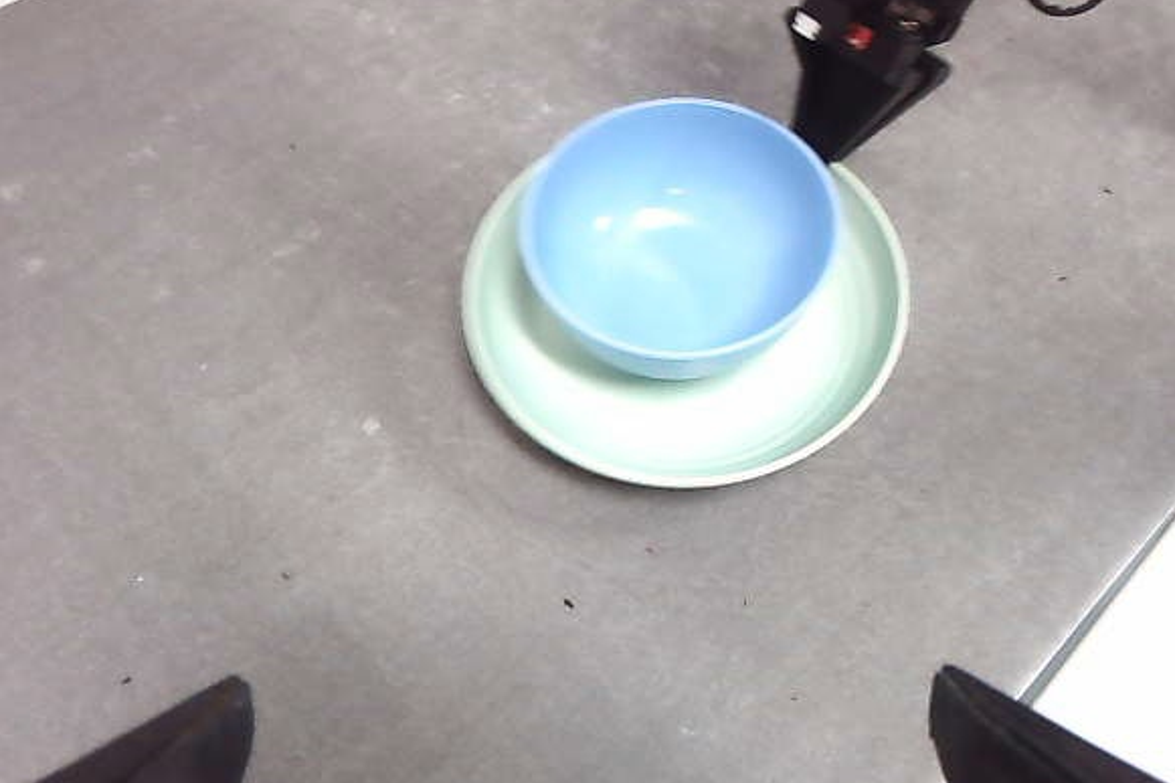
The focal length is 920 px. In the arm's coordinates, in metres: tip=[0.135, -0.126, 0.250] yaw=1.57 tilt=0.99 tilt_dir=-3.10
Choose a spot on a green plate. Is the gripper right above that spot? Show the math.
Green plate: at (722, 429)
Going straight down, the gripper lands: below the picture
Error right in the picture ~ 0.044 m
Error up in the picture ~ 0.221 m
Picture right, in the arm's axes = (cos(yaw), sin(yaw)) = (cos(1.57), sin(1.57)) = (0.001, 1.000)
Picture up, in the arm's axes = (-sin(yaw), cos(yaw)) = (-1.000, 0.001)
Move = error right * picture right + error up * picture up = 0.044 * (0.001, 1.000) + 0.221 * (-1.000, 0.001) = (-0.221, 0.044) m
Goal = tip + move = (0.135, -0.126) + (-0.221, 0.044) = (-0.086, -0.082) m
Length of the move = sqrt((-0.221)**2 + 0.044**2) = 0.225 m
Lined up (within 0.02 m)? 0.225 >= 0.02, so no
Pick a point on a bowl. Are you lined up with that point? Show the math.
Bowl: at (682, 223)
Going straight down, the gripper lands: below the picture
Error right in the picture ~ 0.032 m
Error up in the picture ~ 0.345 m
Picture right, in the arm's axes = (cos(yaw), sin(yaw)) = (cos(1.57), sin(1.57)) = (0.001, 1.000)
Picture up, in the arm's axes = (-sin(yaw), cos(yaw)) = (-1.000, 0.001)
Move = error right * picture right + error up * picture up = 0.032 * (0.001, 1.000) + 0.345 * (-1.000, 0.001) = (-0.345, 0.032) m
Goal = tip + move = (0.135, -0.126) + (-0.345, 0.032) = (-0.210, -0.094) m
Length of the move = sqrt((-0.345)**2 + 0.032**2) = 0.346 m
Lined up (within 0.02 m)? 0.346 >= 0.02, so no
